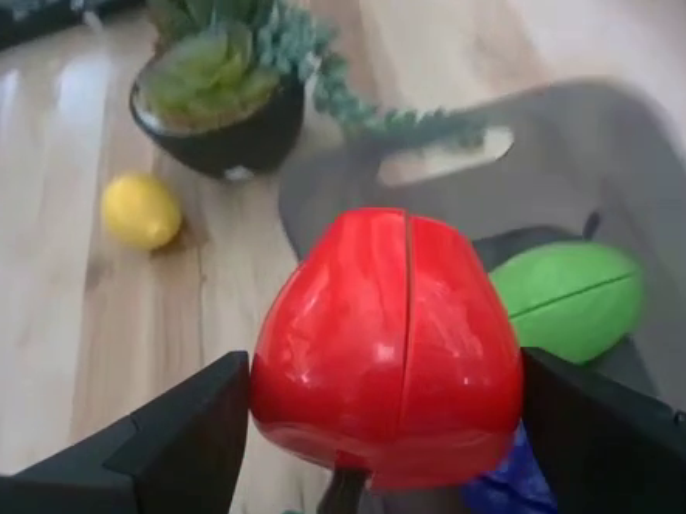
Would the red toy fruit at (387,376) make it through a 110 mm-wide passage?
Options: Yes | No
Yes
